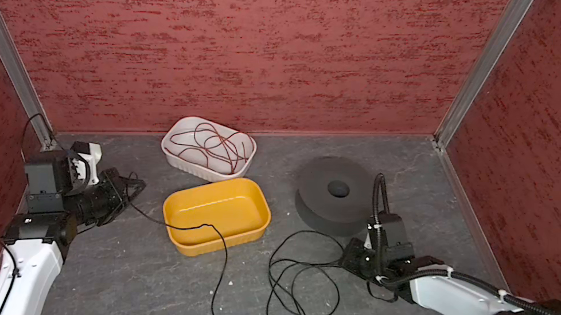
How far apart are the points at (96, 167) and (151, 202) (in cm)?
37.3
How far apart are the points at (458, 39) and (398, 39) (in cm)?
14.7
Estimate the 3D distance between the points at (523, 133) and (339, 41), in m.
0.47
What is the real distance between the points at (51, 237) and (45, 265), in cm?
3.9
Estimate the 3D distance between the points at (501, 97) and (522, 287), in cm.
45.6
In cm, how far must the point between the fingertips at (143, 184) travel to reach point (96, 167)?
10.5
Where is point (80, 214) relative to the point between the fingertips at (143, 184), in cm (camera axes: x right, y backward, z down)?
-7.3, 13.7, 4.5
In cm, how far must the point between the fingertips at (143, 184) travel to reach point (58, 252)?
26.4
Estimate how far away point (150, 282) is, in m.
0.95
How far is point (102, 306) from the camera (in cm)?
91.5
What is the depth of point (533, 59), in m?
0.91
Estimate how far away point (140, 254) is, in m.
1.00
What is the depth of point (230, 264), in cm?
97.3
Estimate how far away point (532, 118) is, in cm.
91.4
